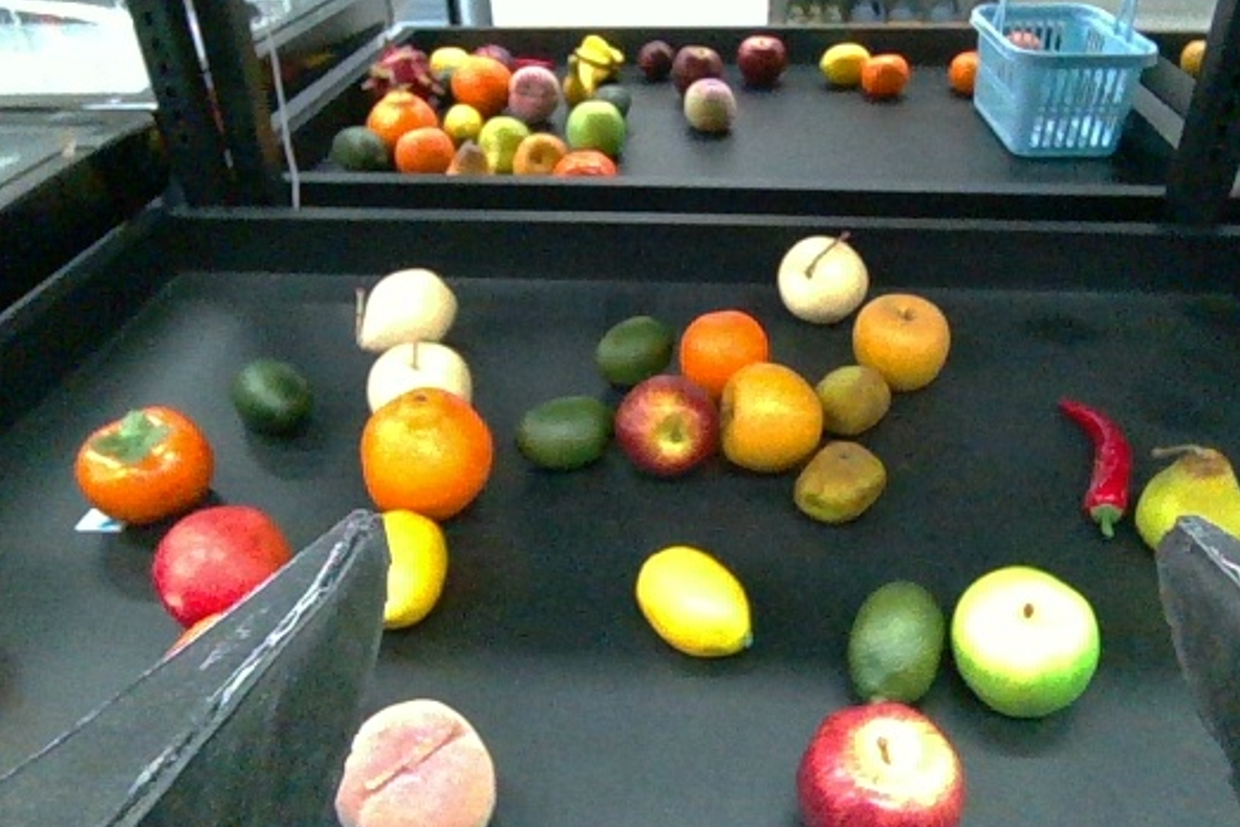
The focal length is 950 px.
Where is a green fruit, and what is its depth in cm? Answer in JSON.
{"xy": [896, 640], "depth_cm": 57.1}
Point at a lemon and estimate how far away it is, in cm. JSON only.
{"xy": [694, 604], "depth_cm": 60.2}
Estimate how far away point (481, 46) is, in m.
1.814
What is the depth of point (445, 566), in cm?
64.9
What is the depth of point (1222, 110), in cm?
96.4
